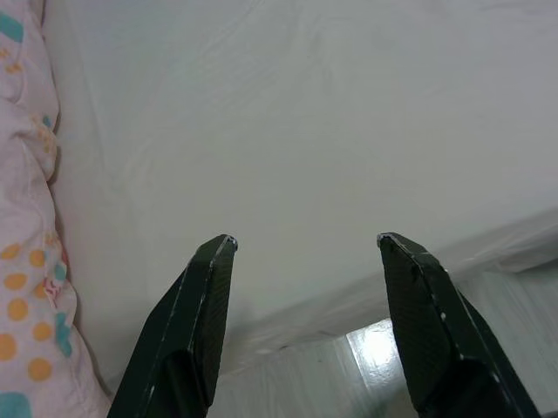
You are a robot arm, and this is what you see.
the spot at 97,70 observed depth (cm) = 44.0
the spot at 207,84 observed depth (cm) = 40.3
the spot at 276,192 observed depth (cm) = 33.1
the spot at 116,329 observed depth (cm) = 31.3
